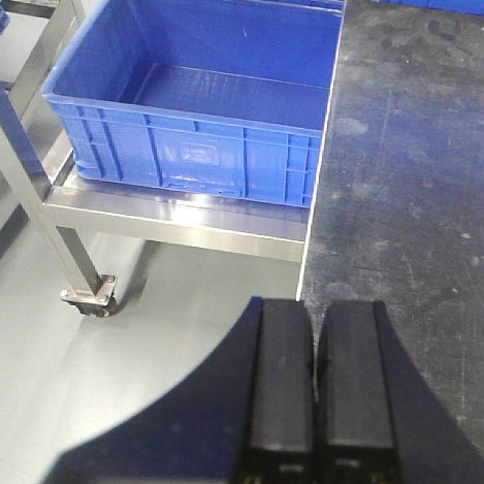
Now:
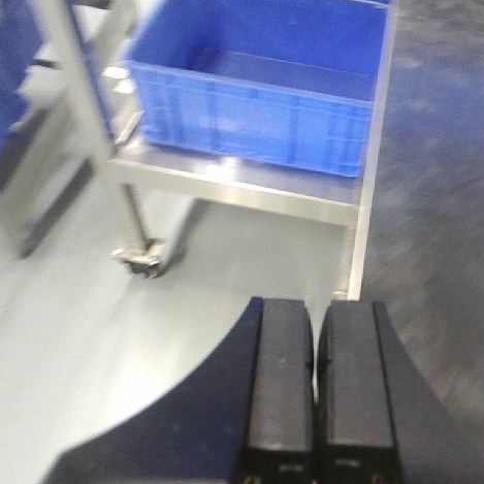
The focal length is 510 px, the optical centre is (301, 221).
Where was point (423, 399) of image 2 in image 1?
on the gripper
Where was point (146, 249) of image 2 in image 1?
[94, 290]
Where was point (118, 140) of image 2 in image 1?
[52, 178]
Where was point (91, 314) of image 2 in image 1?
[42, 359]
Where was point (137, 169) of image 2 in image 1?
[76, 211]
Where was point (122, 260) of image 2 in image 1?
[69, 302]
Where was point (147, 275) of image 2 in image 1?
[98, 315]
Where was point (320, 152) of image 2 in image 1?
[279, 184]
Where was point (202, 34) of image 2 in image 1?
[146, 49]
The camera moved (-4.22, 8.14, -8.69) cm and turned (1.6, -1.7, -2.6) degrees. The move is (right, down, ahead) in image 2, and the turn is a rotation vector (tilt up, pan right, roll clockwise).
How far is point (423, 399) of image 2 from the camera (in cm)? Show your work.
In image 1: it moves with the camera, so can't triangulate
Estimated depth ≈ 8.6 cm
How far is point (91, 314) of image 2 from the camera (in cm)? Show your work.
In image 1: (42, 359)
Lens distortion: small
With the camera's turn undone = (42, 359) rotated by (-1.6, 1.7, 2.6) degrees = (53, 361)
Parallax in y = 361 − 314 = 47 px
Pixels from centre = 361 − 221 = 140 px
Depth = (focal length × move down − pixels from centre × move ahead) / parallax = (510 × 8.14 − 140 × (-8.69)) / 47 = (4151.4 − (-1216.6)) / 47 = 5368 / 47 = 114.2 cm
